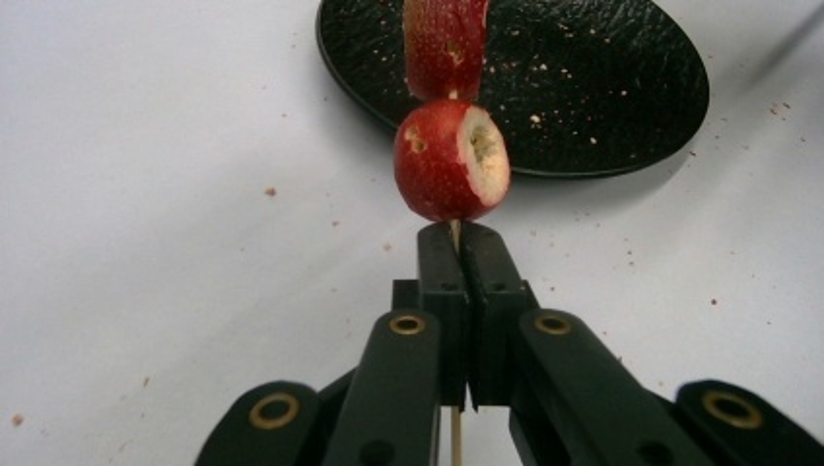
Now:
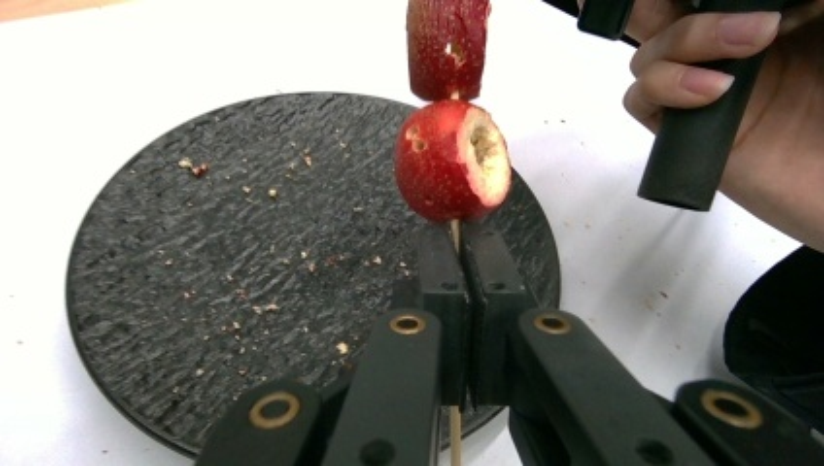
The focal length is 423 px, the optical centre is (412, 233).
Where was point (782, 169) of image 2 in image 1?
out of view
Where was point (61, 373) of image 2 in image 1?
[321, 135]
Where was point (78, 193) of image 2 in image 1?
[280, 22]
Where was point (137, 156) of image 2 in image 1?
out of view
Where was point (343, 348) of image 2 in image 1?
[535, 119]
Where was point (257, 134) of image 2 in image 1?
out of view
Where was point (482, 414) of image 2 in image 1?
[665, 151]
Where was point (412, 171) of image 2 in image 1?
on the gripper
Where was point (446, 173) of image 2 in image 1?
moved
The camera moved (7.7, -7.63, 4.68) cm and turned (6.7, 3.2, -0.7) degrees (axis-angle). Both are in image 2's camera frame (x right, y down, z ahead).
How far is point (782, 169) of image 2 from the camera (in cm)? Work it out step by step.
Same point in image 1: out of view, so can't triangulate
Depth by eye ≈ 14.1 cm
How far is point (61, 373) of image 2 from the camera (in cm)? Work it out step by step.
Same point in image 1: (321, 135)
Lens distortion: small
With the camera's turn undone = (321, 135) rotated by (-6.7, -3.2, 0.7) degrees = (299, 184)
Parallax in x = 299 - 61 = 238 px
Pixels from centre = 299 - 412 = -113 px
Depth = (focal length * move right - pixels from centre * move ahead) / parallax = (423 * 7.7 - (-113) * 4.68) / 238 = (3257.1 - (-528.84)) / 238 = 3785.94 / 238 = 15.9 cm
